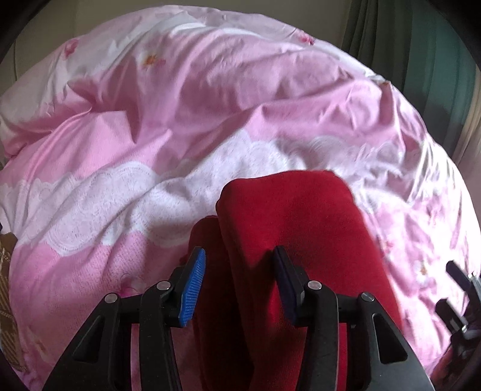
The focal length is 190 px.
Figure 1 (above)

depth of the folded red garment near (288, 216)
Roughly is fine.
13 cm.
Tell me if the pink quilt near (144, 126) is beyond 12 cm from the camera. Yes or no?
Yes.
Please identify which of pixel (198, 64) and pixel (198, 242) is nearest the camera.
Pixel (198, 242).
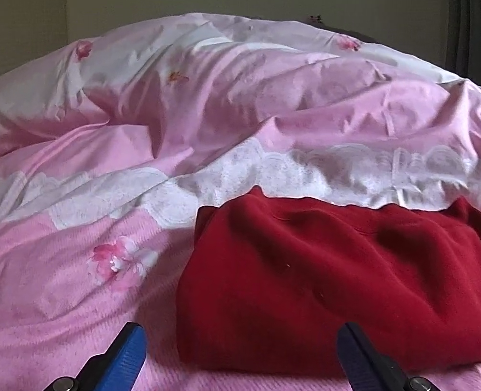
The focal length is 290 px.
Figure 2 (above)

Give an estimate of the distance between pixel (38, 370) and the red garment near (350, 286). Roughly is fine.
25 cm.
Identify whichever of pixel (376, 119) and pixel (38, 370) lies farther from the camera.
Pixel (376, 119).
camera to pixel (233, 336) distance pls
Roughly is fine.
17 cm.
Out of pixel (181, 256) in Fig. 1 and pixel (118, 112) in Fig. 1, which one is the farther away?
Pixel (118, 112) in Fig. 1.
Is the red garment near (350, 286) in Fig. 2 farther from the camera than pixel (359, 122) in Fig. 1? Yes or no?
No.
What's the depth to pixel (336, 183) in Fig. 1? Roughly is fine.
16 cm.
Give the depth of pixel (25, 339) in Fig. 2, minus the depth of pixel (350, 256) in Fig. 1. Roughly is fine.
7 cm.
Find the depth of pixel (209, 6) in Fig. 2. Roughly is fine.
181 cm.
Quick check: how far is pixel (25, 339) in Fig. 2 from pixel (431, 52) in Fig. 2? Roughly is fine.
275 cm.
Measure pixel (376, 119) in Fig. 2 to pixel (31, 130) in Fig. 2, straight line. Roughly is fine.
65 cm.
